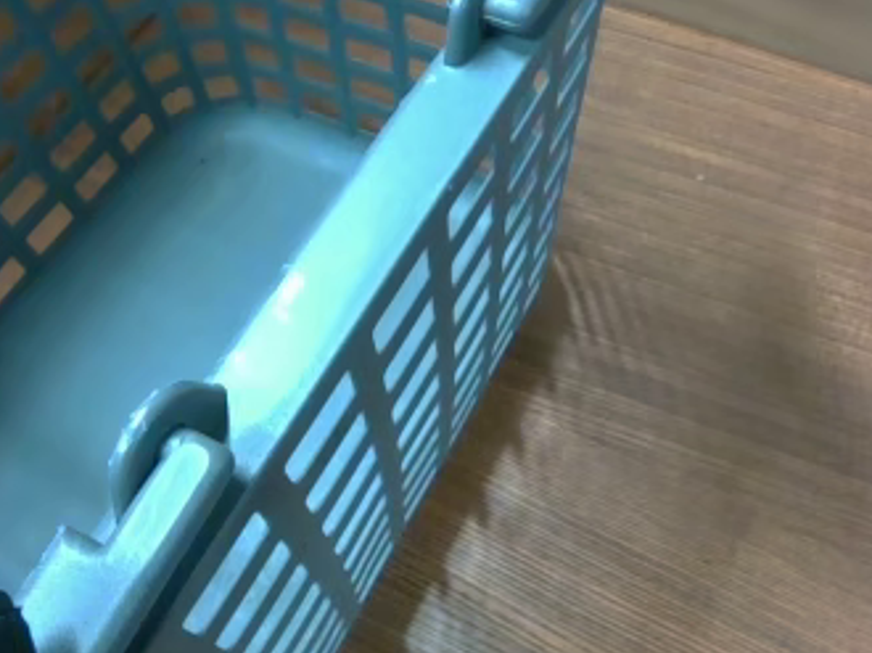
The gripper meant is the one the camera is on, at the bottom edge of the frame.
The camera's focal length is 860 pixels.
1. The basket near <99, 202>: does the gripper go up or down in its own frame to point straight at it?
down
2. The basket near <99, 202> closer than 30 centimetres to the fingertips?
no
